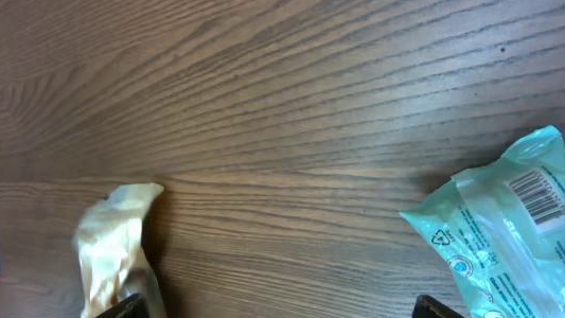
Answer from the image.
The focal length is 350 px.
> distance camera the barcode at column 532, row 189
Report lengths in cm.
16.2 cm
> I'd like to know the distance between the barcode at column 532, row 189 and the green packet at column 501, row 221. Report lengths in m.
0.020 m
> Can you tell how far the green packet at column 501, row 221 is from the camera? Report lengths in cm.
16.9 cm
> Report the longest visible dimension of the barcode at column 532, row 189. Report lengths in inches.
0.9 in
